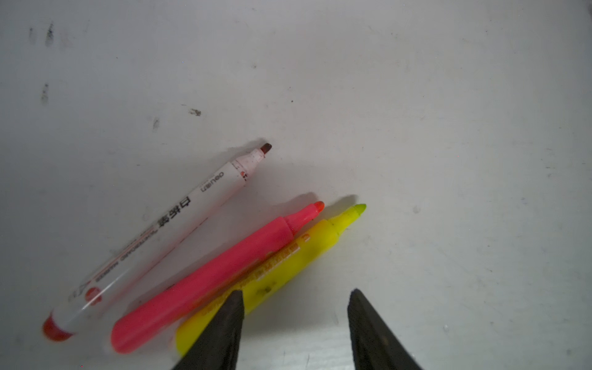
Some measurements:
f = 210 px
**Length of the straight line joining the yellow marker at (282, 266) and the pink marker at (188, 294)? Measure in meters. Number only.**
0.049

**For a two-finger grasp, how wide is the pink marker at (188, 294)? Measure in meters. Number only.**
0.014

